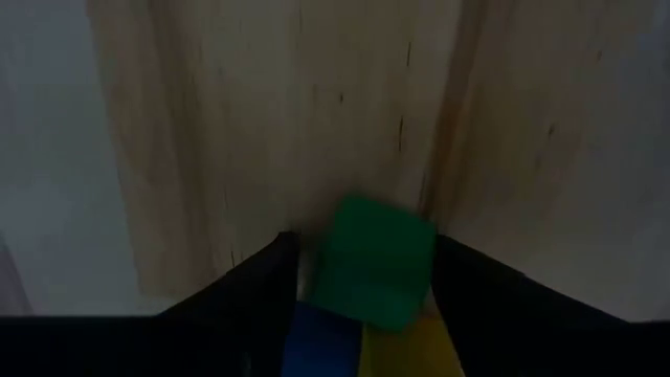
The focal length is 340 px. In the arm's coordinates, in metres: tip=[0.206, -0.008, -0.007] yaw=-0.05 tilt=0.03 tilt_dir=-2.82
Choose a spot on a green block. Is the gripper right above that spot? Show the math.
Green block: pixel (375, 257)
Going straight down, the gripper lands at: (368, 251)
Offset right in the picture ≈ 0.001 m
Offset up in the picture ≈ 0.009 m
Picture right, in the arm's axes = (cos(yaw), sin(yaw)) = (cos(-0.05), sin(-0.05)) = (0.999, -0.050)
Picture up, in the arm's axes = (-sin(yaw), cos(yaw)) = (0.050, 0.999)
Move = offset right × picture right + offset up × picture up = 0.001 × (0.999, -0.050) + 0.009 × (0.050, 0.999) = (0.001, 0.009) m
New position = tip + move = (0.206, -0.008) + (0.001, 0.009) = (0.207, 0.001) m
Distance to move = √(0.001² + 0.009²) = 0.009 m
Lined up (within 0.02 m)? 0.009 < 0.02, so yes
